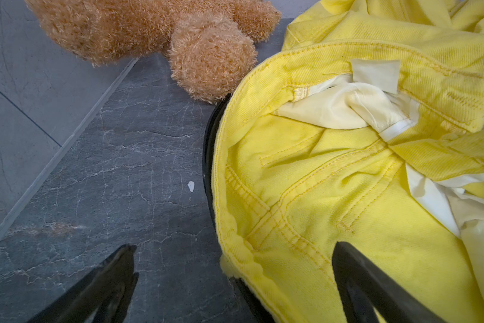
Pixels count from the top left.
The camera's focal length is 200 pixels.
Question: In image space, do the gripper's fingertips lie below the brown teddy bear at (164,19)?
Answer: yes

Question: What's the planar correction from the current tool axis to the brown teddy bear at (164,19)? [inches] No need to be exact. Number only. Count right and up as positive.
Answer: (-3, 4)

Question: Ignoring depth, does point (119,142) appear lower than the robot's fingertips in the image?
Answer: no

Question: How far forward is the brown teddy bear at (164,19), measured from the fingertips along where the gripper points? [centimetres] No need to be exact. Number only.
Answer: 20

